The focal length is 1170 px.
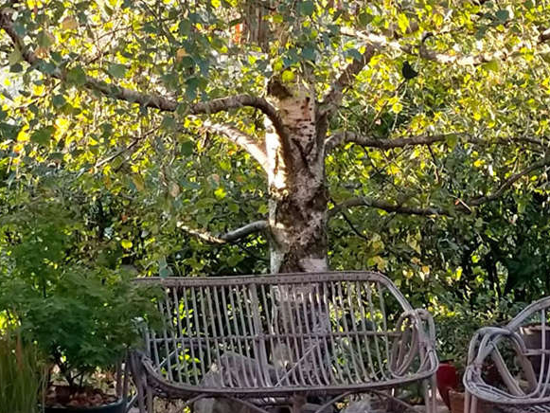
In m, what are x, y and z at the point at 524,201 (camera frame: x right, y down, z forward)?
(1.32, -0.03, 6.28)

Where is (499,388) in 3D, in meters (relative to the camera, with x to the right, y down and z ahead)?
(1.01, 0.82, 5.38)

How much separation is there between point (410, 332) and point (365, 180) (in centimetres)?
112

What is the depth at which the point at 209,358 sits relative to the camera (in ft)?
18.0

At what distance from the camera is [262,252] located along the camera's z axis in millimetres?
6747

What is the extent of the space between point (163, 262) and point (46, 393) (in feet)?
3.78

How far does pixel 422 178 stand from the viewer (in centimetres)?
617

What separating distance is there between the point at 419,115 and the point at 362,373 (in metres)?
1.38

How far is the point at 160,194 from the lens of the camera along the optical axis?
393 cm

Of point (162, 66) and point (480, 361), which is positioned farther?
point (480, 361)

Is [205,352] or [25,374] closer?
[25,374]

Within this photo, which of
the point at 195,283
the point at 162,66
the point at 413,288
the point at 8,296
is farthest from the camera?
the point at 413,288

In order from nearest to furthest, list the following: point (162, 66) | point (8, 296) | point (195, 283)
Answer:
point (162, 66) → point (8, 296) → point (195, 283)

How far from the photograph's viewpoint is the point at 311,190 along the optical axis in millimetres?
5712

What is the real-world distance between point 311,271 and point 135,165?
3.35 feet

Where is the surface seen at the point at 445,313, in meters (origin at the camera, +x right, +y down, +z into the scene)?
(0.92, 0.57, 6.41)

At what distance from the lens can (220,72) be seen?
15.0ft

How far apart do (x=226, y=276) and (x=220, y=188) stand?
0.44m

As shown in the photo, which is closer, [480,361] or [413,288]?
[480,361]

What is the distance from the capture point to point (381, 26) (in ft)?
16.5

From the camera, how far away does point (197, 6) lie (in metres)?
3.53

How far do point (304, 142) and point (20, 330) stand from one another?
6.16ft

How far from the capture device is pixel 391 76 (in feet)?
19.1
